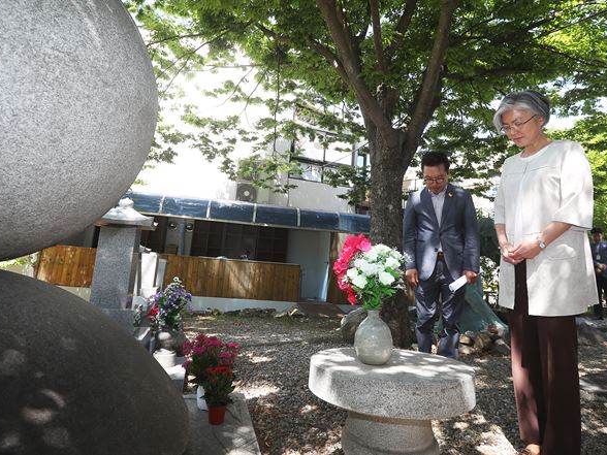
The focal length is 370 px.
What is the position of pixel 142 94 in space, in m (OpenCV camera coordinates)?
(-0.81, -0.68, 1.85)

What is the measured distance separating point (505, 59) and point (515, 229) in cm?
546

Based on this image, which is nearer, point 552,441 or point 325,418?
point 552,441

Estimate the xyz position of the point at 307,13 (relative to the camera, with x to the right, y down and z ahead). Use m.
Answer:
(0.06, -3.63, 6.24)

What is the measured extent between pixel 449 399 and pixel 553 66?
21.8 ft

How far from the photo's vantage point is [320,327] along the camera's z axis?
954 cm

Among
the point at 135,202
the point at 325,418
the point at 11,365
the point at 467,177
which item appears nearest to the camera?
the point at 11,365

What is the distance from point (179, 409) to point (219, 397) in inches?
36.0

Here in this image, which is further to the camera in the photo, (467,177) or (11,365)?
(467,177)

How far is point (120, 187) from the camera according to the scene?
1.92m

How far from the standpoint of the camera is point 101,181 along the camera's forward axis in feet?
5.76

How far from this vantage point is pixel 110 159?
174 centimetres

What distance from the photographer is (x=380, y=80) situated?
219 inches

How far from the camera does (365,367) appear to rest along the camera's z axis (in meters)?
2.44

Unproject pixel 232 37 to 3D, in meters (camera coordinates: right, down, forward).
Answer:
(-1.45, -3.90, 7.51)

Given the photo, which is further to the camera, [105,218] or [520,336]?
[105,218]

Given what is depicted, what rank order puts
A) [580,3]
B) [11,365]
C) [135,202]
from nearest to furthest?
[11,365], [580,3], [135,202]

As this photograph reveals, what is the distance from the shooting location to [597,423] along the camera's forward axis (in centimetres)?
337

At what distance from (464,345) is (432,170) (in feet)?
14.7

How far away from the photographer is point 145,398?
71.7 inches

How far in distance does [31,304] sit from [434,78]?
5471 mm

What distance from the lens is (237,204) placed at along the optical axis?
1332 centimetres

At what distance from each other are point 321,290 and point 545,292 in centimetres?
1362
